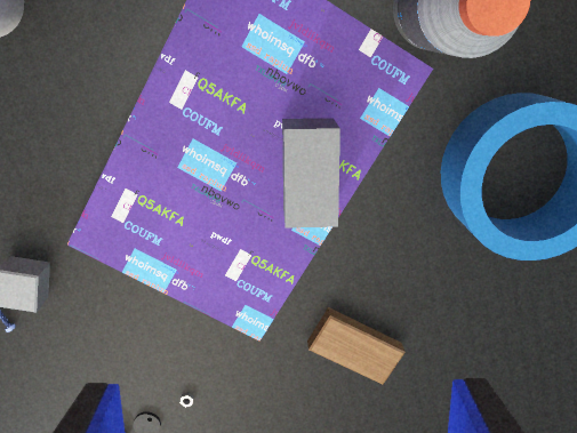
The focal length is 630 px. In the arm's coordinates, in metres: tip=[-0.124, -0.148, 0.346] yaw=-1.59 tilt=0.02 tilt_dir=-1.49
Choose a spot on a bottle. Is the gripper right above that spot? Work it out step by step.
Bottle: at (459, 17)
Where the gripper would land: (272, 152)
Gap right in the image ≈ 0.093 m
Gap up in the image ≈ 0.084 m
Image right, in the arm's axes = (cos(yaw), sin(yaw)) = (cos(-1.59), sin(-1.59)) = (-0.019, -1.000)
Image up, in the arm's axes = (-sin(yaw), cos(yaw)) = (1.000, -0.019)
Move = gap right * image right + gap up * image up = 0.093 * (-0.019, -1.000) + 0.084 * (1.000, -0.019) = (0.082, -0.095) m
Target = tip + move = (-0.124, -0.148) + (0.082, -0.095) = (-0.042, -0.243) m
Distance to move = sqrt(0.082^2 + (-0.095)^2) = 0.125 m
Lined up (within 0.02 m)? 0.125 >= 0.02, so no
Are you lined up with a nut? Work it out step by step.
Nut: at (186, 402)
Where the gripper would land: (272, 152)
Gap right in the image ≈ -0.072 m
Gap up in the image ≈ -0.201 m
Image right, in the arm's axes = (cos(yaw), sin(yaw)) = (cos(-1.59), sin(-1.59)) = (-0.019, -1.000)
Image up, in the arm's axes = (-sin(yaw), cos(yaw)) = (1.000, -0.019)
Move = gap right * image right + gap up * image up = -0.072 * (-0.019, -1.000) + (-0.201) * (1.000, -0.019) = (-0.200, 0.076) m
Target = tip + move = (-0.124, -0.148) + (-0.200, 0.076) = (-0.324, -0.072) m
Distance to move = sqrt((-0.200)^2 + 0.076^2) = 0.214 m
Lined up (within 0.02 m)? 0.214 >= 0.02, so no
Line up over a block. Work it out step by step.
Block: at (311, 171)
Where the gripper would land: (272, 152)
Gap right in the image ≈ 0.024 m
Gap up in the image ≈ -0.004 m
Image right, in the arm's axes = (cos(yaw), sin(yaw)) = (cos(-1.59), sin(-1.59)) = (-0.019, -1.000)
Image up, in the arm's axes = (-sin(yaw), cos(yaw)) = (1.000, -0.019)
Move = gap right * image right + gap up * image up = 0.024 * (-0.019, -1.000) + (-0.004) * (1.000, -0.019) = (-0.004, -0.024) m
Target = tip + move = (-0.124, -0.148) + (-0.004, -0.024) = (-0.128, -0.172) m
Distance to move = sqrt((-0.004)^2 + (-0.024)^2) = 0.024 m
Lined up to begin with (within 0.02 m)? 0.024 >= 0.02, so no
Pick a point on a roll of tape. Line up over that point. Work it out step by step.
Roll of tape: at (571, 199)
Where the gripper would land: (272, 152)
Gap right in the image ≈ 0.204 m
Gap up in the image ≈ -0.033 m
Image right, in the arm's axes = (cos(yaw), sin(yaw)) = (cos(-1.59), sin(-1.59)) = (-0.019, -1.000)
Image up, in the arm's axes = (-sin(yaw), cos(yaw)) = (1.000, -0.019)
Move = gap right * image right + gap up * image up = 0.204 * (-0.019, -1.000) + (-0.033) * (1.000, -0.019) = (-0.037, -0.203) m
Target = tip + move = (-0.124, -0.148) + (-0.037, -0.203) = (-0.161, -0.351) m
Distance to move = sqrt((-0.037)^2 + (-0.203)^2) = 0.206 m
Lined up to begin with (within 0.02 m)? 0.206 >= 0.02, so no
